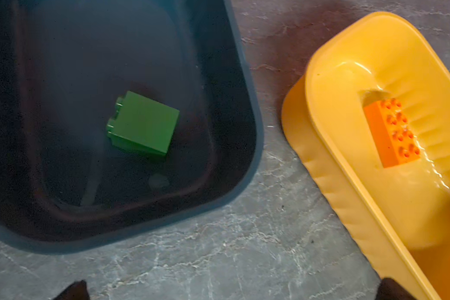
Which would use up less space in a suitcase: the yellow tub @ (x=438, y=217) or the orange brick @ (x=392, y=135)?
Answer: the orange brick
Shifting the orange brick @ (x=392, y=135) which way, left or right in the camera view, would widen the horizontal gap between it and the small green plastic brick @ (x=141, y=126)?
Answer: right
If the small green plastic brick @ (x=141, y=126) slid sideways at a constant speed, which way, left or right, would get it out of the photo later?
Answer: right
Which would use up more space in a suitcase: the orange brick @ (x=392, y=135) or the yellow tub @ (x=438, y=217)?
Answer: the yellow tub
In a depth image where larger numbers mean farther from the camera, which would have the larger value, the orange brick @ (x=392, y=135) or the small green plastic brick @ (x=141, y=126)?
Answer: the orange brick
Leaving out the nearer of the orange brick @ (x=392, y=135) and the small green plastic brick @ (x=141, y=126) to the camera, is the orange brick @ (x=392, y=135) the one left?
Answer: yes
